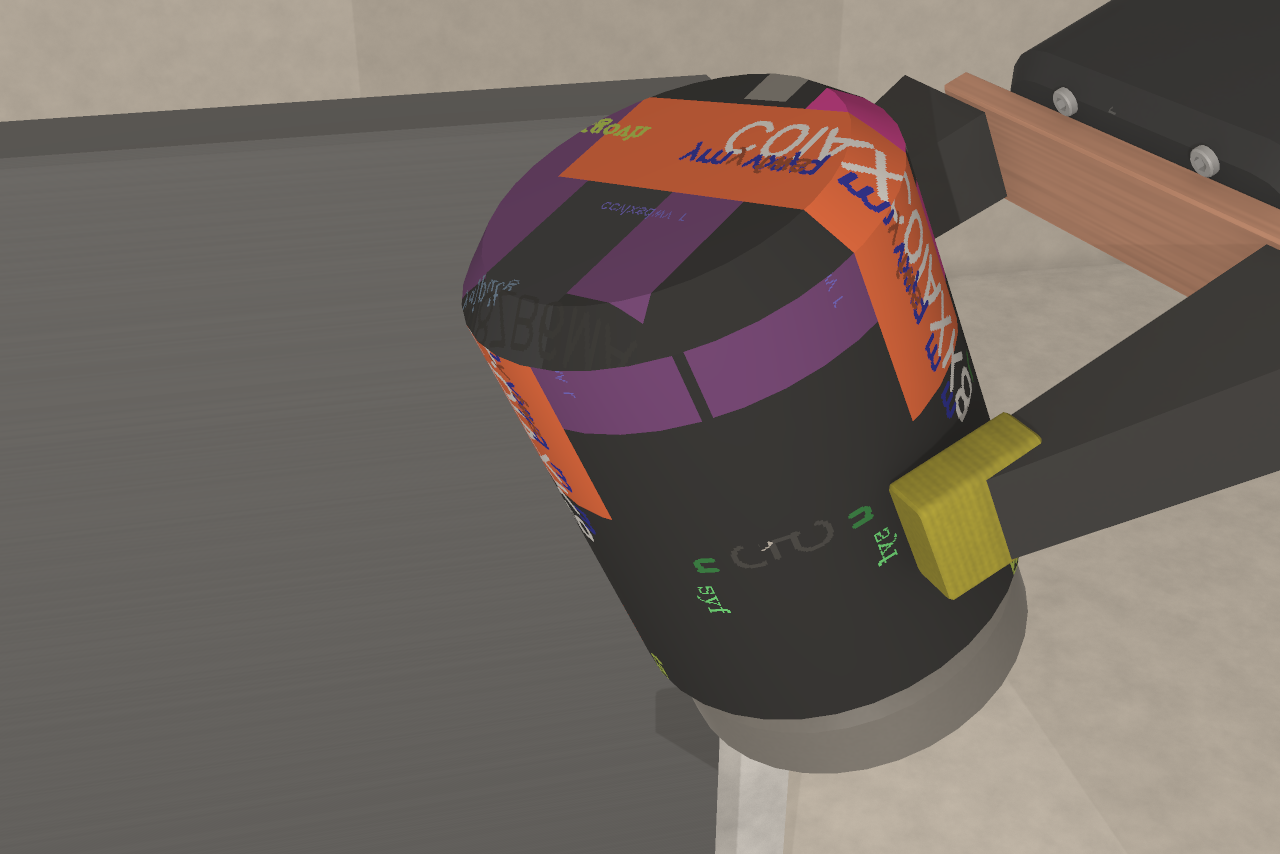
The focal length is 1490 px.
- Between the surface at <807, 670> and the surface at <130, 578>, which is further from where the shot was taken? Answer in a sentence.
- The more distant is the surface at <130, 578>.
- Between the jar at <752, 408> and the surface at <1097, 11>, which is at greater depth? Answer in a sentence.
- I'd go with the surface at <1097, 11>.
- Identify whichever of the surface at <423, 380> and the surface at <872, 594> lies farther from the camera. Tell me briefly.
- Probably the surface at <423, 380>.
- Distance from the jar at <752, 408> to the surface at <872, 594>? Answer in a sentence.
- My estimate is 40 mm.
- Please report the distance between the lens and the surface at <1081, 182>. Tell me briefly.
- About 253 mm.
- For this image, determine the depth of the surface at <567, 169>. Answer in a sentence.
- Its depth is about 224 mm.
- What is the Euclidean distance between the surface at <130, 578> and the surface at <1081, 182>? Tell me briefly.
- 682 mm
